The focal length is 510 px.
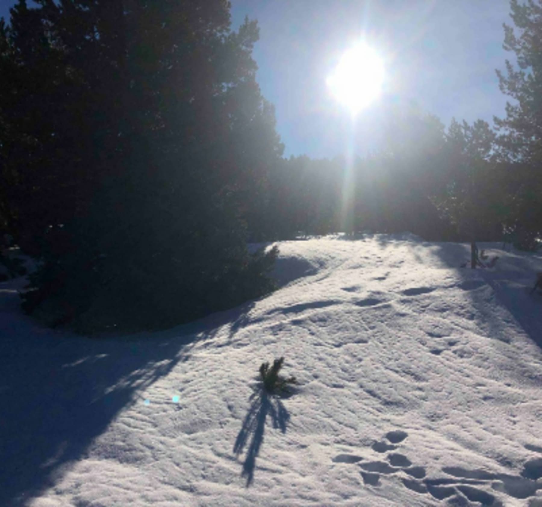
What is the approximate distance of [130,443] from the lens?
4.39 meters

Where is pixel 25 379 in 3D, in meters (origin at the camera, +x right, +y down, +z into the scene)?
(-3.01, 1.55, 6.28)

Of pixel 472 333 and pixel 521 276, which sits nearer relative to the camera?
pixel 472 333

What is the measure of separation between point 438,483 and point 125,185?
799cm

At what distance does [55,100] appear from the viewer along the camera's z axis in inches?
404

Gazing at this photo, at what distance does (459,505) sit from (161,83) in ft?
30.3

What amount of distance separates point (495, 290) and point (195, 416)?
5.66 metres

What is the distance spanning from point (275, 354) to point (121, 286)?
4399 mm

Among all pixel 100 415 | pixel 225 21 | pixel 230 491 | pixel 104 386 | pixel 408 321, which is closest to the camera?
pixel 230 491

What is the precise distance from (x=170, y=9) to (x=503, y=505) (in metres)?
10.5

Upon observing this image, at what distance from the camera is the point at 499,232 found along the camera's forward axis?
62.0ft

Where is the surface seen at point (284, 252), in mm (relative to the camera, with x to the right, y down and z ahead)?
(363, -37, 13859)

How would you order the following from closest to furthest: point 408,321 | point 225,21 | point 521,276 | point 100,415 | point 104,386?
point 100,415 → point 104,386 → point 408,321 → point 521,276 → point 225,21

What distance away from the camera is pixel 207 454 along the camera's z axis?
4242 millimetres

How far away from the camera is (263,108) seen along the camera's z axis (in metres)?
11.6

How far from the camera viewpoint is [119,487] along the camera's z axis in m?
3.66

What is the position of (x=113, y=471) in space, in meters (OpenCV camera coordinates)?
(-1.20, 1.67, 3.91)

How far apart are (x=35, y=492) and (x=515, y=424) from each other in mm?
4153

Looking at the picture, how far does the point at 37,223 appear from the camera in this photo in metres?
10.9

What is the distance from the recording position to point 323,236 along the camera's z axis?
813 inches

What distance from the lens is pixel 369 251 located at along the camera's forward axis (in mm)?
13750

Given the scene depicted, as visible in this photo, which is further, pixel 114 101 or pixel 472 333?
pixel 114 101
